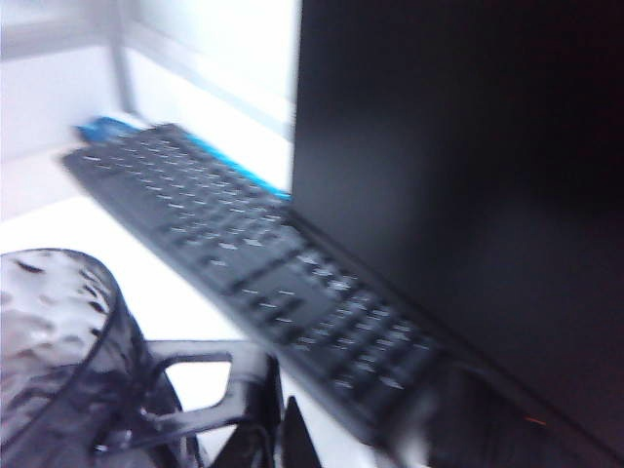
From where this photo was taken, how far away is the dark monitor @ (x=469, y=176)?
Answer: ~0.188m
Is the black keyboard @ (x=253, y=283) less than 0.2m from the camera?
Answer: No
camera to pixel (x=359, y=390) distance pls
Answer: ~0.278m
